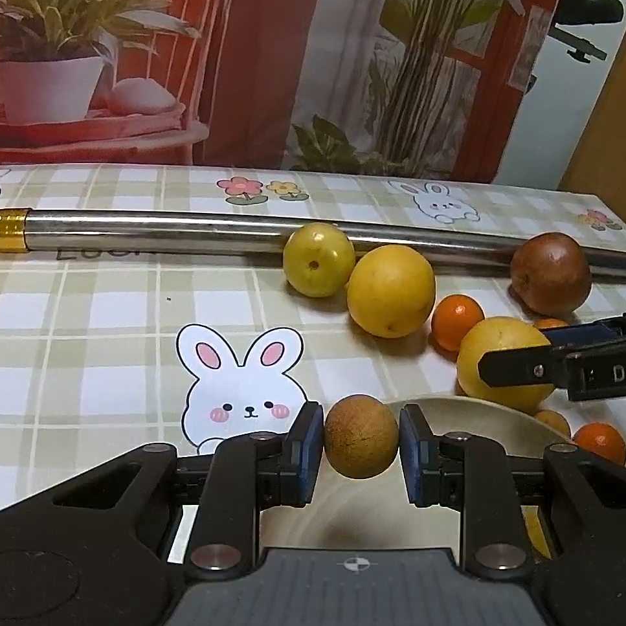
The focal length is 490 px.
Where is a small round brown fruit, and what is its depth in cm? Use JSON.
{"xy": [362, 436], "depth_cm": 13.8}
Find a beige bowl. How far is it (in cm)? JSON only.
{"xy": [458, 412], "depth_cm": 24.1}
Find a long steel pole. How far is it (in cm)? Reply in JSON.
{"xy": [173, 233], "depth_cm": 30.6}
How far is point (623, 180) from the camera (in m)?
0.625
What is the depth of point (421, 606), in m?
0.051
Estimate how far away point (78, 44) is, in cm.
44.0
